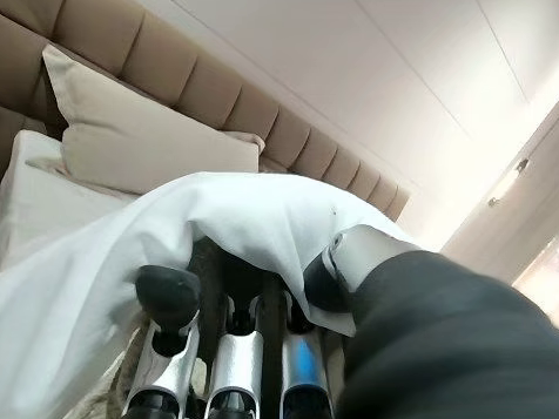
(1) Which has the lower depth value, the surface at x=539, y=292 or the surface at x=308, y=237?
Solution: That would be the surface at x=308, y=237.
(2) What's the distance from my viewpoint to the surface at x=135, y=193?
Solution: I'd say 97.1 centimetres.
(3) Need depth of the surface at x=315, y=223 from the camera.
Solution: That's 11.1 centimetres.
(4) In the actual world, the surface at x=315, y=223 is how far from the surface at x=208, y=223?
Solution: Roughly 3.3 centimetres in a straight line.
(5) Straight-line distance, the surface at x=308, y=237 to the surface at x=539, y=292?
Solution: Close to 327.7 centimetres.
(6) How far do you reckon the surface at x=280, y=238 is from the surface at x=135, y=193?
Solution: About 94.8 centimetres.
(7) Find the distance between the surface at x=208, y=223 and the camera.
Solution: It's about 10.6 centimetres away.
